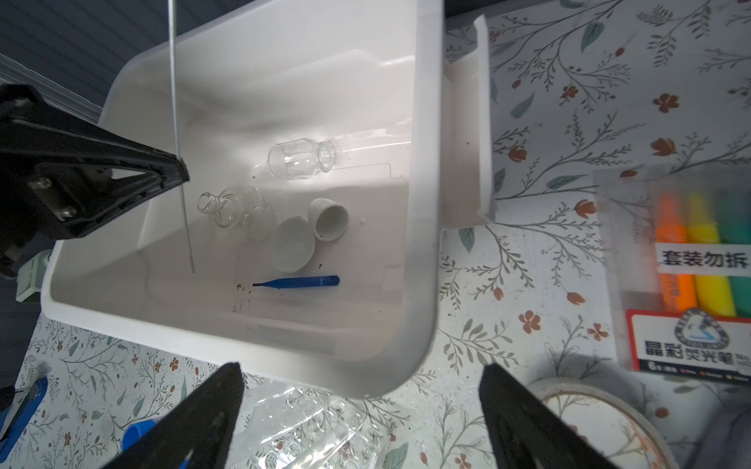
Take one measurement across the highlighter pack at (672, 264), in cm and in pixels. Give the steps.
True span ≈ 14.9 cm
Edge pixels: (672, 167), (672, 375)
Span in pixels = 375 - 167 = 208 px
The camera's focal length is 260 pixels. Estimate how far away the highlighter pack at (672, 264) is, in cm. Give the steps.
Depth = focal length · true span / span in pixels = 260 · 14.9 / 208 = 18.6 cm
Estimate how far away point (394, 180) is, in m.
0.307
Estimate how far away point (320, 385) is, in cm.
10.9
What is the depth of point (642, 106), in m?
0.232
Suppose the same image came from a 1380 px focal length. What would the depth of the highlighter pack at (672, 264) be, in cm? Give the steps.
Depth = focal length · true span / span in pixels = 1380 · 14.9 / 208 = 98.9 cm
